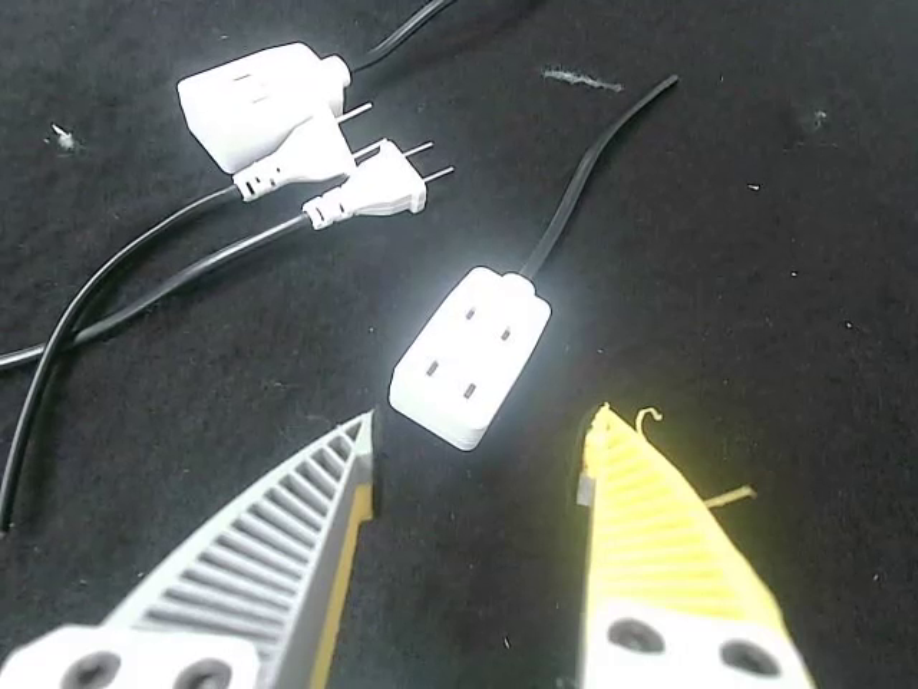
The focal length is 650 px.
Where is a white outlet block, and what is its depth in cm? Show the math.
Pixel: (471, 352)
Edge pixels: (426, 324), (516, 378)
Apparent span = √((516 - 426)² + (378 - 324)²) = 105 px
Actual span ≈ 2.9 cm
Depth = focal length × actual span / apparent span = 650 × 2.9 / 105 = 18.0 cm
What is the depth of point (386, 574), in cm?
17.1
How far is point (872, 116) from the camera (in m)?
0.28
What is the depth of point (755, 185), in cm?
25.4
